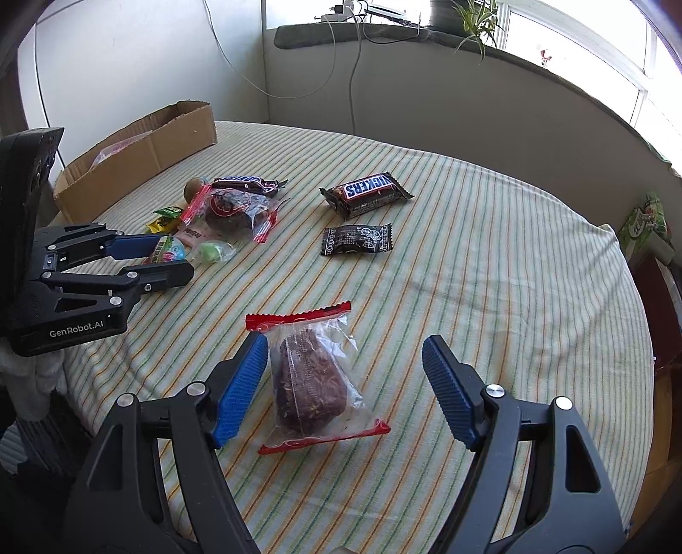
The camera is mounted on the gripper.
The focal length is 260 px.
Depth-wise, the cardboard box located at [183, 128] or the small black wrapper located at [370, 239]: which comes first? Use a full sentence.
Of the small black wrapper located at [370, 239] and the cardboard box located at [183, 128], the one nearer the lens is the small black wrapper.
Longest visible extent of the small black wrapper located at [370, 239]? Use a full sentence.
In real life, the small black wrapper located at [370, 239] is about 5.2cm long.
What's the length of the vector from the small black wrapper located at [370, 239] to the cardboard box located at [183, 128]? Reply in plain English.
Straight-line distance, the small black wrapper located at [370, 239] to the cardboard box located at [183, 128]: 29.4cm.
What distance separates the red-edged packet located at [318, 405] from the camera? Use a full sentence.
The camera is separated from the red-edged packet located at [318, 405] by 9.6cm.
